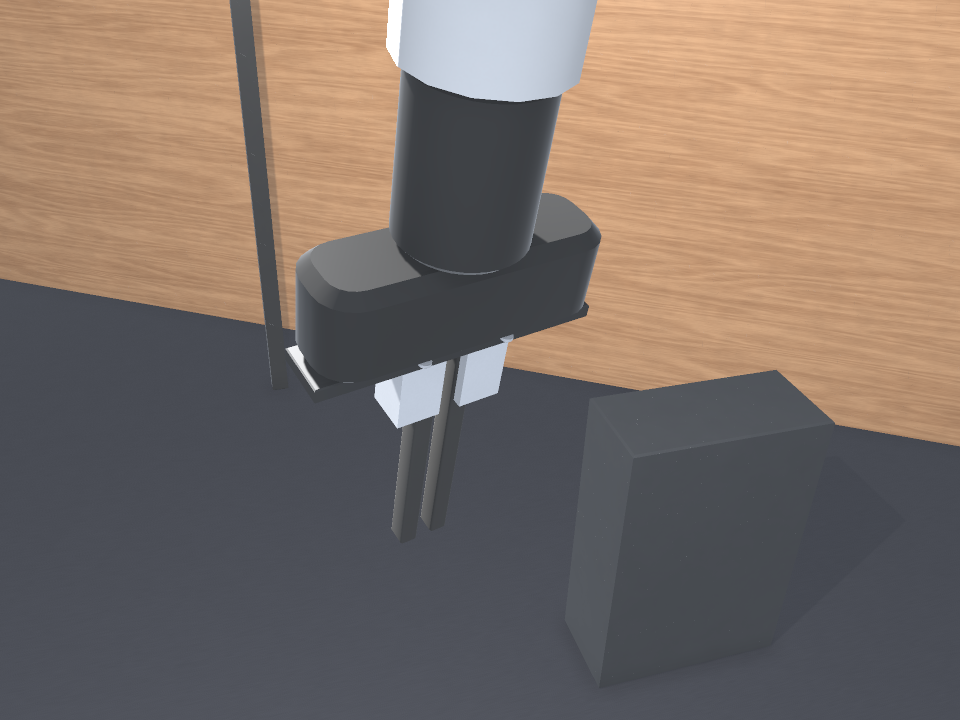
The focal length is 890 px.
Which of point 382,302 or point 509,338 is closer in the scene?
point 382,302

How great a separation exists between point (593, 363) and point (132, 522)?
1.475 metres

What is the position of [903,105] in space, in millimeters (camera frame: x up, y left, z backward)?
(655, -1090, -2285)

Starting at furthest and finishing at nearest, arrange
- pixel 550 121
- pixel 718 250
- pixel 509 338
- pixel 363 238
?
pixel 718 250
pixel 509 338
pixel 363 238
pixel 550 121

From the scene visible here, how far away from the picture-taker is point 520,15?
218mm

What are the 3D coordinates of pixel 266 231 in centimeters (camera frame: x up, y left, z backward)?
(37.3, 62.0, -257.9)

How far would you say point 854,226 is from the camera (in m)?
2.470

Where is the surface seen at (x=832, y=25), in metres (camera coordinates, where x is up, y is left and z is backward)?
(0.844, -0.890, -2.240)

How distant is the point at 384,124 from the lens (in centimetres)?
270.9

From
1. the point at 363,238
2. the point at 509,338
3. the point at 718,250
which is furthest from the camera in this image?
the point at 718,250

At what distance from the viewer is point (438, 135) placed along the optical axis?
246 millimetres

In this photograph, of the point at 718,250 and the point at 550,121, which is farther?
the point at 718,250

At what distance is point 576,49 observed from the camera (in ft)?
0.773

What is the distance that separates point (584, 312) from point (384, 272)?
9.7 centimetres

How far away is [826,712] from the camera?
1.874 meters

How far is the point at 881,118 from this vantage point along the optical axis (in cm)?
231.5

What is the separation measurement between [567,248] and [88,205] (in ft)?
10.675

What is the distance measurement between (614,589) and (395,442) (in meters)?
1.047

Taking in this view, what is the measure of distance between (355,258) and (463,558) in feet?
6.651

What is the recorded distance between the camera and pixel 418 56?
0.761 feet

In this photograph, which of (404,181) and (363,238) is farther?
(363,238)

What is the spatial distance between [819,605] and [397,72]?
1850 millimetres

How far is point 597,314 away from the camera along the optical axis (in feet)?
9.280
